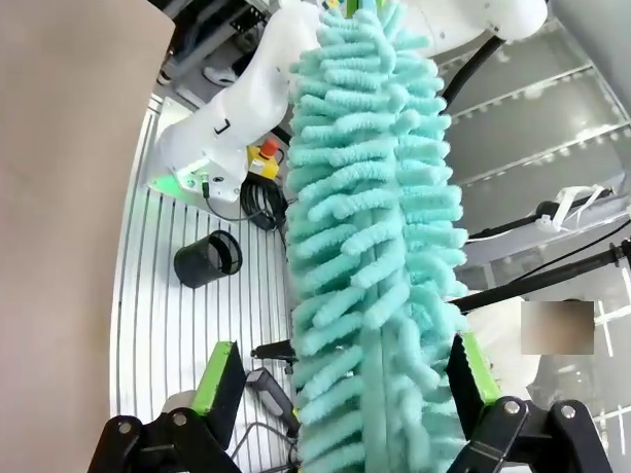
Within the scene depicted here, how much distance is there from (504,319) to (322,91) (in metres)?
1.485

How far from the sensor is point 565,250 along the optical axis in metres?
2.165

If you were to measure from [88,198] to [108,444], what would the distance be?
0.401m

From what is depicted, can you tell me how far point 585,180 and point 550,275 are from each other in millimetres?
2446

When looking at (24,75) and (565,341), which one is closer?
(24,75)

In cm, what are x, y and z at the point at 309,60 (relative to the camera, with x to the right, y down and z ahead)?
(-0.3, -8.8, 17.1)

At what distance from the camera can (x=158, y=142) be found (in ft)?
2.250

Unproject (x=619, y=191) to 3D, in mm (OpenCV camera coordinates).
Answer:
(2119, -329, 1979)

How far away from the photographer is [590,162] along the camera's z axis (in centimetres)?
211.9

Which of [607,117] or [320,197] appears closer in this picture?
[320,197]

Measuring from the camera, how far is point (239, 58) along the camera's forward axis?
229.3 centimetres

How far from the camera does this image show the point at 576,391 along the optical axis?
6.087ft

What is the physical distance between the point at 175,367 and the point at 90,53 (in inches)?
20.66

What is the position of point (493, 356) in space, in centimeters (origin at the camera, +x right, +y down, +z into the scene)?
(70.7, 47.3, 131.3)

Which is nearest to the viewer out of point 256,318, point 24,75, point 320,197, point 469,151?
point 320,197

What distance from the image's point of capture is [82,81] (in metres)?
0.422

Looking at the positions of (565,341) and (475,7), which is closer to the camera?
(475,7)

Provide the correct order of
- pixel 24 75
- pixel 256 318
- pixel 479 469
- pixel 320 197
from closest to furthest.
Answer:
pixel 479 469 < pixel 320 197 < pixel 24 75 < pixel 256 318

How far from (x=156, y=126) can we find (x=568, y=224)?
50.00 inches

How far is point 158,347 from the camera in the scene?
56.5cm

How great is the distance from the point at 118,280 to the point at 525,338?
4.324 ft

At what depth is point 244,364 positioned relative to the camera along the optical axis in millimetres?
709

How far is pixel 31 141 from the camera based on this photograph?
0.340 metres
